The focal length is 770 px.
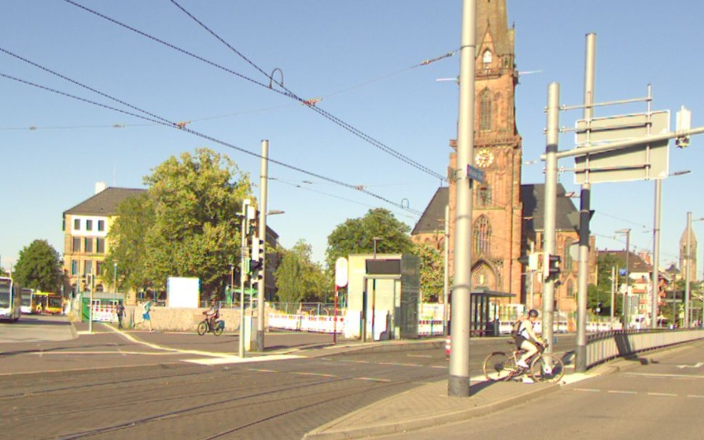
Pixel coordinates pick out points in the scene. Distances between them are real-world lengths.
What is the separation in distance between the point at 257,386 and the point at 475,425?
555 centimetres

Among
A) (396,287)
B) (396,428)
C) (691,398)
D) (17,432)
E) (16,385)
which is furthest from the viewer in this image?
(396,287)

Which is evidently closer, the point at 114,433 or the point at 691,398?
the point at 114,433

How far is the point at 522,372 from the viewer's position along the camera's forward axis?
18438 mm

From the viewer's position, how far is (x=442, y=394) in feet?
42.1

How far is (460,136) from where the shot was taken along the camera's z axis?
1420 centimetres

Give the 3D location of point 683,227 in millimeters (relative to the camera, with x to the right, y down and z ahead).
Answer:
(22789, 768, 59665)

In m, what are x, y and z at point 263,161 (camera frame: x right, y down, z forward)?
(-3.23, -2.02, 28.10)

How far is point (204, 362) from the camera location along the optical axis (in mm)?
19524

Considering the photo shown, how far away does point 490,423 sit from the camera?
1055 centimetres

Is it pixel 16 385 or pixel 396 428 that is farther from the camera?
pixel 16 385

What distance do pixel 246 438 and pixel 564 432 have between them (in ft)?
13.1

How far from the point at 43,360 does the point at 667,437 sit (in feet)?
41.6

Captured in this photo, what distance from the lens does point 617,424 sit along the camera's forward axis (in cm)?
1081

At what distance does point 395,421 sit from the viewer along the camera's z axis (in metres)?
10.1

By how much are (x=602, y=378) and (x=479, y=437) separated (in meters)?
9.66

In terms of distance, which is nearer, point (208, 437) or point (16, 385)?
point (208, 437)

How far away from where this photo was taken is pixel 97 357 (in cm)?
1840

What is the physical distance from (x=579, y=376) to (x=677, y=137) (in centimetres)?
578

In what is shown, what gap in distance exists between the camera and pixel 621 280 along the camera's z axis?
1257 inches

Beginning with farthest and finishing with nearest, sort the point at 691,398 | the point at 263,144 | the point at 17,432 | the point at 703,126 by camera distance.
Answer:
the point at 263,144
the point at 703,126
the point at 691,398
the point at 17,432

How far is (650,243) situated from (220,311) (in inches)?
920

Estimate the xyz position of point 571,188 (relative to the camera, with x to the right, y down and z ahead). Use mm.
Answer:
(6012, -792, 23414)
